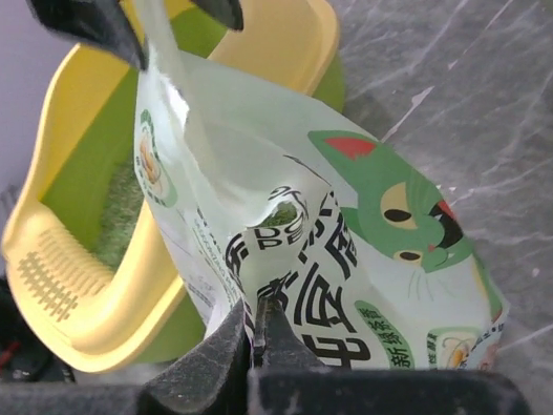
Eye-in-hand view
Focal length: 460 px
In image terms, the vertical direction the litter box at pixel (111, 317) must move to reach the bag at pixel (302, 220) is up.
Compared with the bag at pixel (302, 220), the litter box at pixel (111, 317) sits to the left in the photo.
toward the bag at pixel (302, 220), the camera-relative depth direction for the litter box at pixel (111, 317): closer
